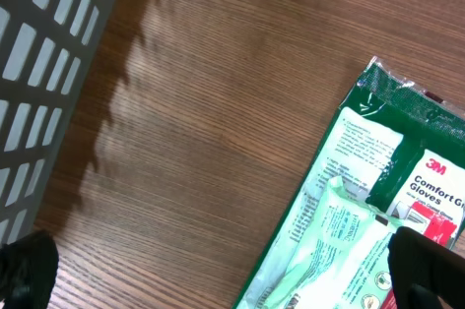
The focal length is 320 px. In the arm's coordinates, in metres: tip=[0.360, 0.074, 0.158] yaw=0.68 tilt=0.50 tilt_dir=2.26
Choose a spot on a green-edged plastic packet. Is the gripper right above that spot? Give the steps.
Green-edged plastic packet: pixel (412, 153)
Going straight down, the gripper lands at: (223, 184)
Error right in the image: about 0.151 m
Error up in the image: about 0.027 m
Image right, in the arm's axes = (cos(yaw), sin(yaw)) = (cos(0.68), sin(0.68)) = (0.778, 0.629)
Image up, in the arm's axes = (-sin(yaw), cos(yaw)) = (-0.629, 0.778)
Move = error right * image right + error up * image up = 0.151 * (0.778, 0.629) + 0.027 * (-0.629, 0.778) = (0.100, 0.116) m
Target = tip + move = (0.360, 0.074) + (0.100, 0.116) = (0.460, 0.190) m
Distance to move = sqrt(0.100^2 + 0.116^2) = 0.153 m
Lined up (within 0.02 m)? 0.153 >= 0.02, so no
